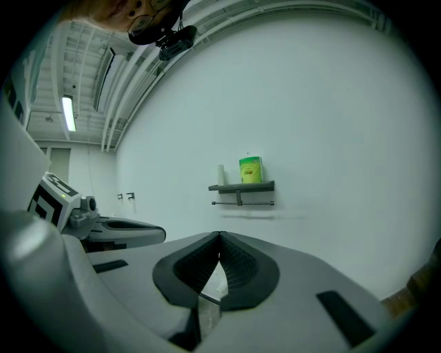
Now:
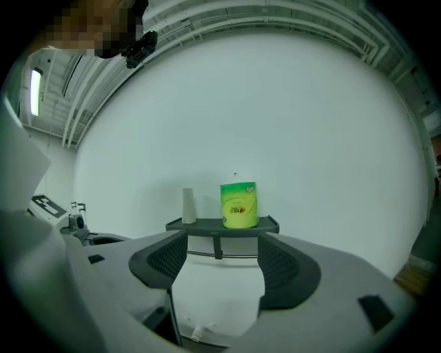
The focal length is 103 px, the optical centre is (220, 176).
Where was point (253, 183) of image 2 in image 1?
[258, 157]
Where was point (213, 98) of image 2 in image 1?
[230, 102]
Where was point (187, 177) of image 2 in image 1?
[219, 159]
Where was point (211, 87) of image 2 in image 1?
[227, 93]
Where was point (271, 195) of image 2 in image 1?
[274, 166]
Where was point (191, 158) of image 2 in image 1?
[221, 147]
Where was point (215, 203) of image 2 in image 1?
[238, 173]
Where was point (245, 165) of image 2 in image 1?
[255, 148]
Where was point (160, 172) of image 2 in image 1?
[201, 158]
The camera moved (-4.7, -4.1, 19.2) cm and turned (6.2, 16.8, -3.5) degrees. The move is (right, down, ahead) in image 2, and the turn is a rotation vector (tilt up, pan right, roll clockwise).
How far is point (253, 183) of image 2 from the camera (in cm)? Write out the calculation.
Match in image 1: (258, 157)
Lens distortion: small
With the camera's turn undone = (258, 157) rotated by (-6.2, -16.8, 3.5) degrees = (227, 170)
Shift in x = 227 - 253 = -26 px
Pixels from centre = 227 - 220 = 7 px
Depth = (focal length * move right - pixels from centre * move ahead) / shift = (103 * (-4.7) - 7 * 19.2) / (-26) = (-484.1 - 134.4) / (-26) = -618.5 / (-26) = 23.8 cm
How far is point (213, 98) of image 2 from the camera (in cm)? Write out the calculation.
Match in image 1: (230, 102)
Lens distortion: too large to triangulate
Depth ≈ 37.9 cm
